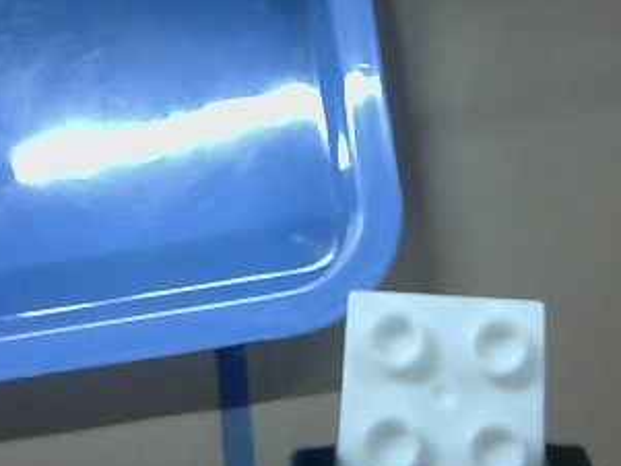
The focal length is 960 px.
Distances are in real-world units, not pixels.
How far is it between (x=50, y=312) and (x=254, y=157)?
0.087 m

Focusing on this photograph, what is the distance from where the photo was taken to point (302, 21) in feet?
1.127

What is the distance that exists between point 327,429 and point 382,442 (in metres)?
0.161

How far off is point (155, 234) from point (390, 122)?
0.308ft

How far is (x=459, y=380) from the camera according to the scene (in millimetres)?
150

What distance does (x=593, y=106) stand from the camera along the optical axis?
0.313 metres

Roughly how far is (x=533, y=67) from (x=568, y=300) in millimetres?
81

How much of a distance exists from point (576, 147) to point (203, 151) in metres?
0.128

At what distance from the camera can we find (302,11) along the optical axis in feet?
1.130

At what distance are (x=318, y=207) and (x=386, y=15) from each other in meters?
0.075

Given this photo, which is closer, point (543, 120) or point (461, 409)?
point (461, 409)

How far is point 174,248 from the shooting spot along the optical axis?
1.091ft

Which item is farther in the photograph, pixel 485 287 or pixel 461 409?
pixel 485 287

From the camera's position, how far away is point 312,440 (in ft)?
1.008

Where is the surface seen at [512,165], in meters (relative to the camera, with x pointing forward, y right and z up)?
(0.314, 0.067, 0.022)

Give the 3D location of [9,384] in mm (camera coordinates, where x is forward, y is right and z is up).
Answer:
(335, -101, -51)

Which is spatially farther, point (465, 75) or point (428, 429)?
point (465, 75)

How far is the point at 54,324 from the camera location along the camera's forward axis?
0.315 metres

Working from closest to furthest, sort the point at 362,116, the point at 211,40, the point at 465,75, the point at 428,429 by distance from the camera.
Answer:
the point at 428,429
the point at 362,116
the point at 465,75
the point at 211,40

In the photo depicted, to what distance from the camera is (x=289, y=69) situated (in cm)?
34.0

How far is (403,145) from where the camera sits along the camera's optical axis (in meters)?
0.324

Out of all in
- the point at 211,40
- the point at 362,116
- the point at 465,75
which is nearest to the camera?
the point at 362,116

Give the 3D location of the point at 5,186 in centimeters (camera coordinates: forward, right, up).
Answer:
(35.4, -11.0, 1.7)
